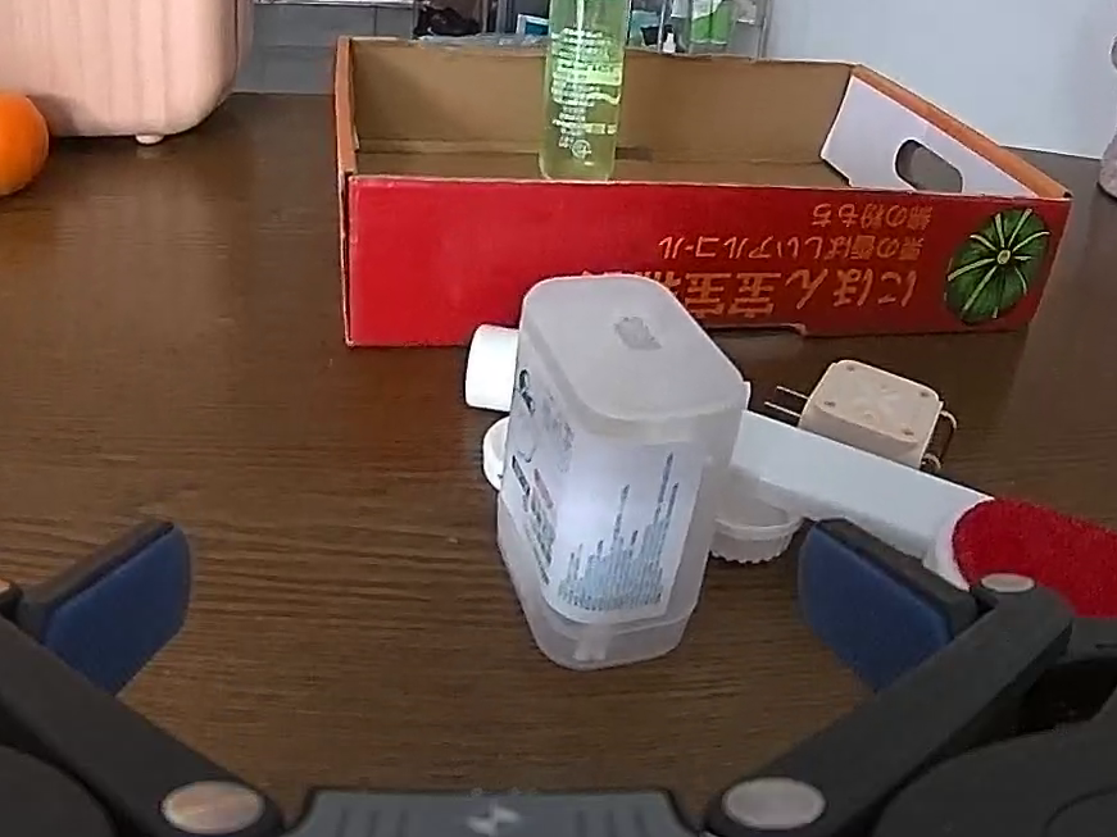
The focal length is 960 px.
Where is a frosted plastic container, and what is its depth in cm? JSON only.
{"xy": [627, 408], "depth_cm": 20.5}
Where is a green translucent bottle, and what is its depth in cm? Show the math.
Position in the image: (591, 14)
Edges: (545, 78), (622, 83)
Size in the image = √((622 - 545)² + (83 - 78)²) = 77 px
True size ≈ 3.2 cm
Depth = focal length · true size / size in the image = 960 · 3.2 / 77 = 39.9 cm
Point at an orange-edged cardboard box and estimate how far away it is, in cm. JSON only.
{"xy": [734, 205], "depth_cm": 36.0}
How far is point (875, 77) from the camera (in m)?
0.565
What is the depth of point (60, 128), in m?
0.535
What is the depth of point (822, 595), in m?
0.128
